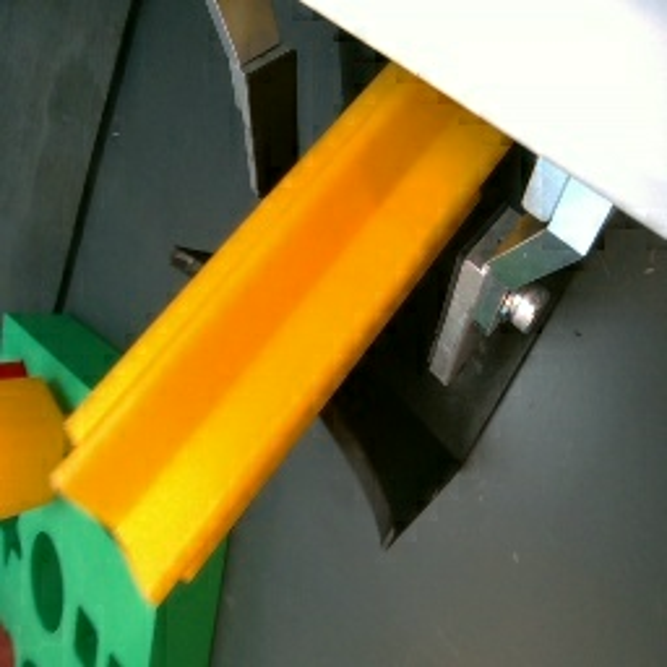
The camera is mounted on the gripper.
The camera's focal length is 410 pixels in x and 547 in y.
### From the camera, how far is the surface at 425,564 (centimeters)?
Somewhere near 18.7 cm.

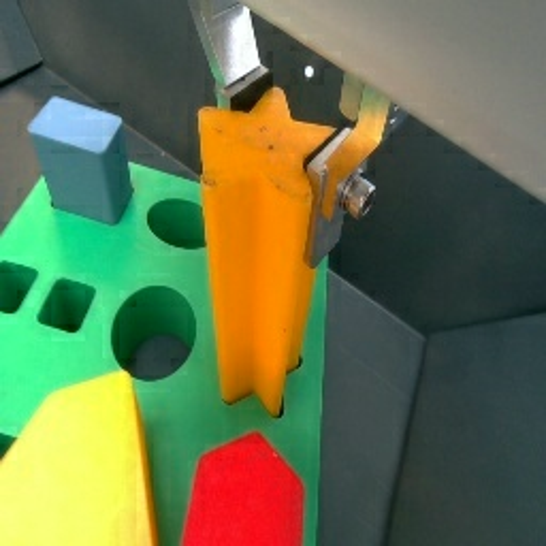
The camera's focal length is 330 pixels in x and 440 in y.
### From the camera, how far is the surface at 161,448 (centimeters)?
Somewhere near 16.9 cm.

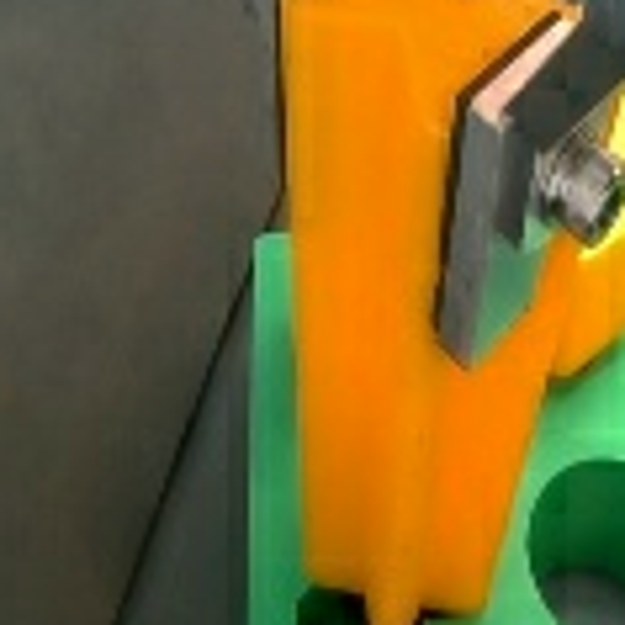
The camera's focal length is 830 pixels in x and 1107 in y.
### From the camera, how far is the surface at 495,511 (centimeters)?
Somewhere near 19.6 cm.

